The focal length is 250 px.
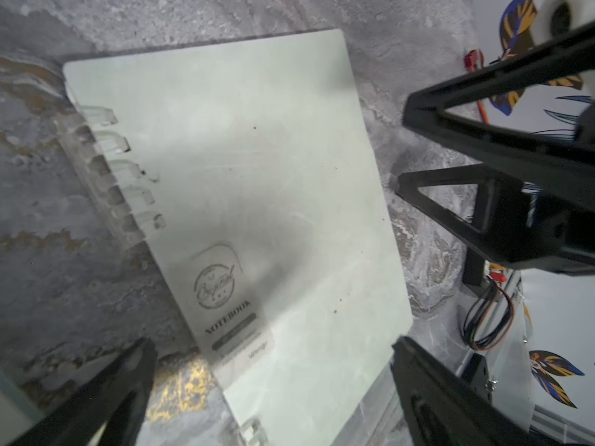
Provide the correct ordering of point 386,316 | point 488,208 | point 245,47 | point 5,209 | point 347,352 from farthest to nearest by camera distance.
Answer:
point 386,316 → point 347,352 → point 488,208 → point 245,47 → point 5,209

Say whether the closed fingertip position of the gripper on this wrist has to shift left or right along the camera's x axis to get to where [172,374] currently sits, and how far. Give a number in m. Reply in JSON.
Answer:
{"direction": "left", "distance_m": 0.044}

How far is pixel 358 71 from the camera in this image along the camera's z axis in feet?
0.55

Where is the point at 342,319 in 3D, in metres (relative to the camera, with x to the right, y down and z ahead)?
(0.028, 0.058, 0.168)

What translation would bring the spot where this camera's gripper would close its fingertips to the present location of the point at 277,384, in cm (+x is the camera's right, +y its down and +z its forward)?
(-0.3, 3.5, 4.0)

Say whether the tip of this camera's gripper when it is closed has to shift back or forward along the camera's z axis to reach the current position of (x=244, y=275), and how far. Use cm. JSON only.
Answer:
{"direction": "forward", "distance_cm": 2.4}

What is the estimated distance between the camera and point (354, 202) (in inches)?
6.69

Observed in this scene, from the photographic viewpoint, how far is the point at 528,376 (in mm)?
462

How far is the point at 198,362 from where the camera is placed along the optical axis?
0.11 metres

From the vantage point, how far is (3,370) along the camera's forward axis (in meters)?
0.07

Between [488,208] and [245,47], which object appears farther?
[488,208]

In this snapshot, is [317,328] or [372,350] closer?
[317,328]

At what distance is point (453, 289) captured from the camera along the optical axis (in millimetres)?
276

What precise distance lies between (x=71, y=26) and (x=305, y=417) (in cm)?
20.1

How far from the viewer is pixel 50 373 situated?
0.253 ft

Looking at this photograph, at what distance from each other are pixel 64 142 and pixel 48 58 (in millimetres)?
26

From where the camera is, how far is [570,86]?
0.33 meters

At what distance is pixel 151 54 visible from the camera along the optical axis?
91mm

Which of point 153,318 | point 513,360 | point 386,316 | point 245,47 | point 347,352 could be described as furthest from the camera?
point 513,360

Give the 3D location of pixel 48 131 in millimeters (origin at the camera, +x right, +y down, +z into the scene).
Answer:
(-82, -28, 74)

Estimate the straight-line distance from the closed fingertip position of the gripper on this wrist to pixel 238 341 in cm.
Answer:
3.2

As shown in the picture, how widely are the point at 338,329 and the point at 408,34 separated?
0.23 meters

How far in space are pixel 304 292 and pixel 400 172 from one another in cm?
12.3

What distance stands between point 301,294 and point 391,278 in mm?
91

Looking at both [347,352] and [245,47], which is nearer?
[245,47]

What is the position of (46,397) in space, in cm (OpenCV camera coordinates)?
(-8.2, 5.4, 7.7)

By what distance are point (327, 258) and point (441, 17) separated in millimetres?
260
